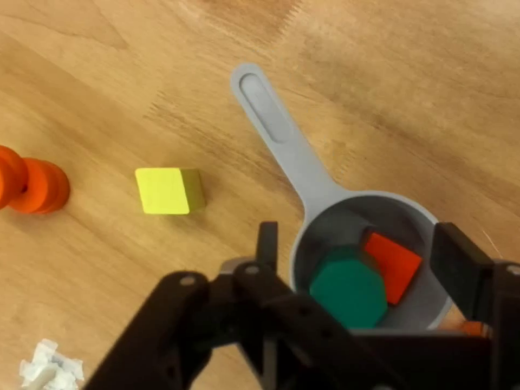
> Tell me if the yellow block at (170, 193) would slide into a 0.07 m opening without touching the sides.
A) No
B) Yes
B)
